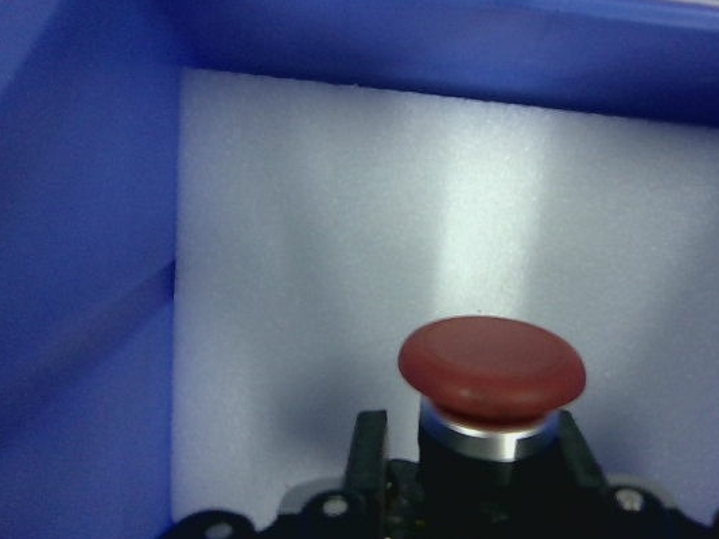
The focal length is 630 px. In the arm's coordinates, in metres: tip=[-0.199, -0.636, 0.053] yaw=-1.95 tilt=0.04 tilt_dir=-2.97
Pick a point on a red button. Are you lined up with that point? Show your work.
Red button: at (490, 371)
Where the gripper would land: (463, 449)
Offset right in the picture: about 0.004 m
Offset up in the picture: about 0.030 m
Picture right, in the arm's axes = (cos(yaw), sin(yaw)) = (cos(-1.95), sin(-1.95)) = (-0.370, -0.929)
Picture up, in the arm's axes = (-sin(yaw), cos(yaw)) = (0.929, -0.370)
Move = offset right * picture right + offset up * picture up = 0.004 * (-0.370, -0.929) + 0.030 * (0.929, -0.370) = (0.026, -0.015) m
New position = tip + move = (-0.199, -0.636) + (0.026, -0.015) = (-0.173, -0.651) m
Distance to move = sqrt(0.026^2 + (-0.015)^2) = 0.030 m
Lined up (within 0.02 m)? 0.030 >= 0.02, so no
